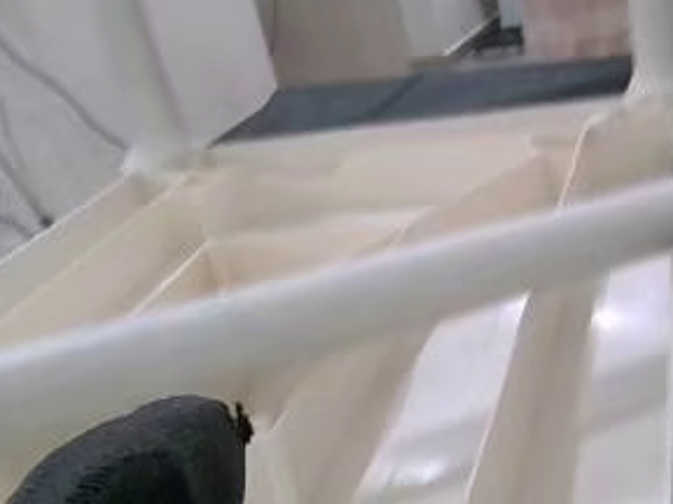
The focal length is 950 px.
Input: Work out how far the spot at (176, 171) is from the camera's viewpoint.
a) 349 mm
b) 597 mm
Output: b
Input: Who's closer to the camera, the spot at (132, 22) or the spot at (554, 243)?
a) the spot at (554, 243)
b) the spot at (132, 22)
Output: a
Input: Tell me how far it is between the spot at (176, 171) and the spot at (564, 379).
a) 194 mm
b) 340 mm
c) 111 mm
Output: b
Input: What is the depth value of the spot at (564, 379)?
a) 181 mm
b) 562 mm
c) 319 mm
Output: c
